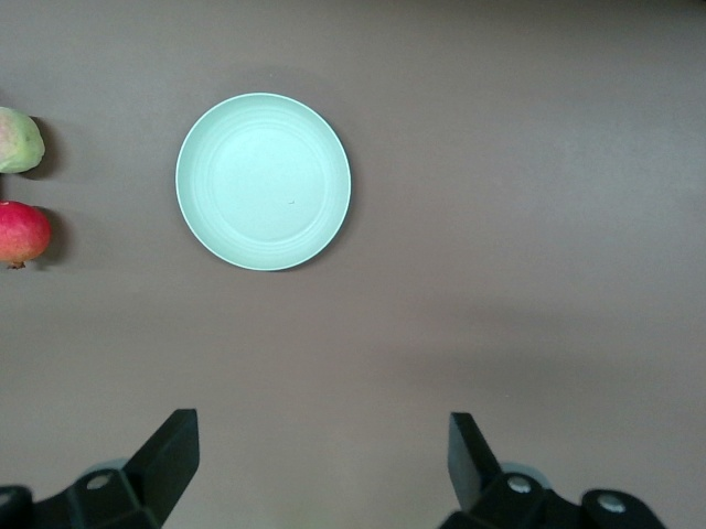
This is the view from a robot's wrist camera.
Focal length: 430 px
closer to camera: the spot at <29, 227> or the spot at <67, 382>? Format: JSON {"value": "spot at <29, 227>"}
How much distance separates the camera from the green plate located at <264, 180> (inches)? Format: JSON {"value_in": 22.2}
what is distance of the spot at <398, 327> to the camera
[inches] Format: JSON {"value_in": 23.4}
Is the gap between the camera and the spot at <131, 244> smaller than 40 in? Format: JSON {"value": true}
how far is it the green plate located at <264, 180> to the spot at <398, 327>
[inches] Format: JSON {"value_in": 10.7}
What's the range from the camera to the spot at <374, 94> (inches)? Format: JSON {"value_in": 21.7}
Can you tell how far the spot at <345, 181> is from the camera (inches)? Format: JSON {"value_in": 21.6}
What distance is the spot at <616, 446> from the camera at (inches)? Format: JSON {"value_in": 24.3}
